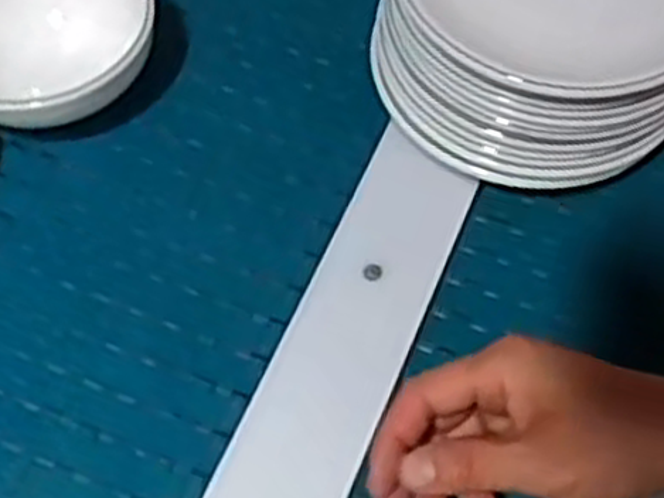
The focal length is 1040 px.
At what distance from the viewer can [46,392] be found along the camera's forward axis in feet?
1.608

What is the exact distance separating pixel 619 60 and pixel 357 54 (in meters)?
0.174

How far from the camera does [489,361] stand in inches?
15.18

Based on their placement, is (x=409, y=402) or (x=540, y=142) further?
(x=540, y=142)

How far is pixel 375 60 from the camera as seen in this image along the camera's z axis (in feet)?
1.732

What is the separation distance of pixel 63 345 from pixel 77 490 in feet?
0.227

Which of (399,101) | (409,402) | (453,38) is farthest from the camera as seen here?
(399,101)

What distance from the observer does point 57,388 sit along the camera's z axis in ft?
1.613

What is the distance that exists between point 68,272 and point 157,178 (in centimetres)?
6.6

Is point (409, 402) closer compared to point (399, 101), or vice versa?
point (409, 402)

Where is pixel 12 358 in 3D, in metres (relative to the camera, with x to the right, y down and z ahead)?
(-0.147, 0.049, 0.499)

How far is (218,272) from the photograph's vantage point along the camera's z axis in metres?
0.517

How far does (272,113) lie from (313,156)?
0.034 m

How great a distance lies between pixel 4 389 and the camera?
0.492 metres

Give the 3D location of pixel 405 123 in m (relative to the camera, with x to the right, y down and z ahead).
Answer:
(0.038, -0.065, 0.529)

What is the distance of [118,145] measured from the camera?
1.821 feet

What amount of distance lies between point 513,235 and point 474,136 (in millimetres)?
57

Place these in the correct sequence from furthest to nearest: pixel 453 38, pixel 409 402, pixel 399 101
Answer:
pixel 399 101 > pixel 453 38 > pixel 409 402

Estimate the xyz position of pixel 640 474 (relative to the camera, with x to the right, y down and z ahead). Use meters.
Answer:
(0.108, 0.078, 0.366)

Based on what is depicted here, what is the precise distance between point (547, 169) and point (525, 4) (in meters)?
0.081

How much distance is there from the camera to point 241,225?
52.8 cm

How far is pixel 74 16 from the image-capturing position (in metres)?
0.569
